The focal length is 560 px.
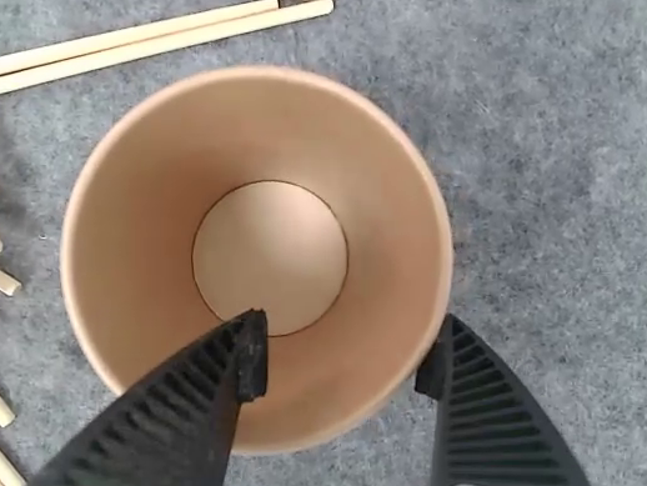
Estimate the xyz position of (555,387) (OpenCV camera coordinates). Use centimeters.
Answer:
(9.3, 5.8, 23.0)

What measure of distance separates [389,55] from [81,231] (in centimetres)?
14.9

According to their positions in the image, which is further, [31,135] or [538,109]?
[538,109]

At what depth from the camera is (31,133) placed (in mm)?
203

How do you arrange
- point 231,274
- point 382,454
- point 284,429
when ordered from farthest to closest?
point 382,454
point 231,274
point 284,429

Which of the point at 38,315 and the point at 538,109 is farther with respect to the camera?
the point at 538,109

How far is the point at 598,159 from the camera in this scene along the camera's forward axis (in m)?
0.235

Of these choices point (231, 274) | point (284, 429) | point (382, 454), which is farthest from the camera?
point (382, 454)

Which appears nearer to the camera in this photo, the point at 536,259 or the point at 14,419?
the point at 14,419

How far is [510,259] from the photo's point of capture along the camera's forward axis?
228 millimetres

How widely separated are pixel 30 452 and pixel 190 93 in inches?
6.14

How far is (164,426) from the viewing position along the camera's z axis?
0.092 meters

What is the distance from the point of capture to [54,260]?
20.3 centimetres

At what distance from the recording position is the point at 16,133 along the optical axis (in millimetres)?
202

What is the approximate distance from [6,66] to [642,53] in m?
0.250

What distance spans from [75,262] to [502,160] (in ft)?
0.562

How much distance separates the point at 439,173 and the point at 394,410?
95 millimetres

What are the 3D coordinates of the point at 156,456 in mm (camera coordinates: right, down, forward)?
(-25, 32, 86)

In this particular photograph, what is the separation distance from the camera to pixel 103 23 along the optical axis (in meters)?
0.207

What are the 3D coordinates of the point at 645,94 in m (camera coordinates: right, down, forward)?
(0.134, -0.062, 0.238)

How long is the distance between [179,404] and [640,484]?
219mm

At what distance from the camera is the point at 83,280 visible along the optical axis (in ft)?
0.390

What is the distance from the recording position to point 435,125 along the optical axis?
225mm
